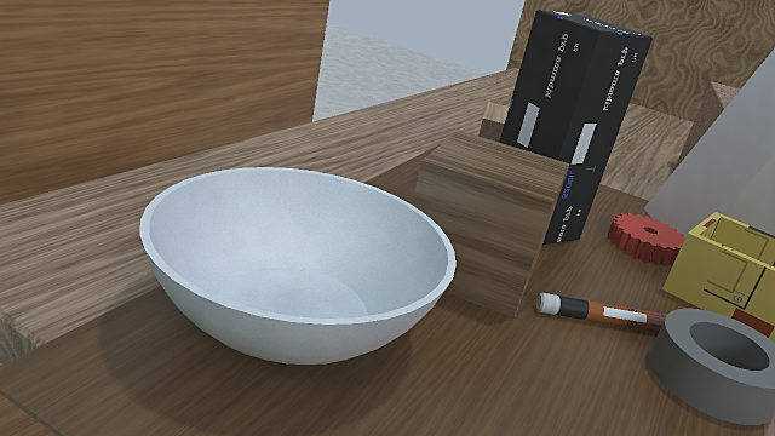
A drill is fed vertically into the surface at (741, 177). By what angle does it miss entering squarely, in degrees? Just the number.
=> 71
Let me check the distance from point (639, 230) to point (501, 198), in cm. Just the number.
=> 15.1
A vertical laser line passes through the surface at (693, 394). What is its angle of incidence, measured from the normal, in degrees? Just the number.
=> 90
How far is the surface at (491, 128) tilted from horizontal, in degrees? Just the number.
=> 90
